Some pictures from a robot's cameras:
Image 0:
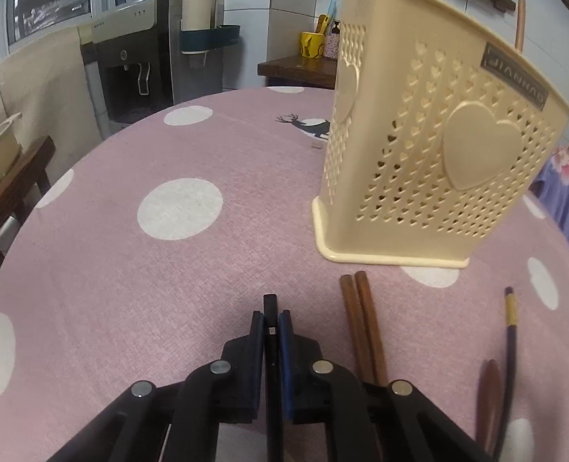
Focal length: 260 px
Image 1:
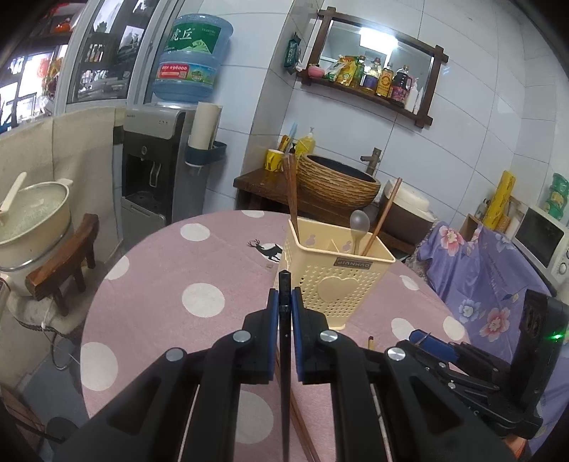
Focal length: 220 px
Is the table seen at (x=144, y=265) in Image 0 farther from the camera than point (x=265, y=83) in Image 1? no
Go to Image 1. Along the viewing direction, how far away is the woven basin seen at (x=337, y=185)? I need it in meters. 0.796 meters
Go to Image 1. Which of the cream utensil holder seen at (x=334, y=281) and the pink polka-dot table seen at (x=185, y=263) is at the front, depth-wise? the cream utensil holder
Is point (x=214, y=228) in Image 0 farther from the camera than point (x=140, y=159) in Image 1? no
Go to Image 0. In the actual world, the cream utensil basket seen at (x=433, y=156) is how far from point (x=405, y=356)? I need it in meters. 0.107 meters
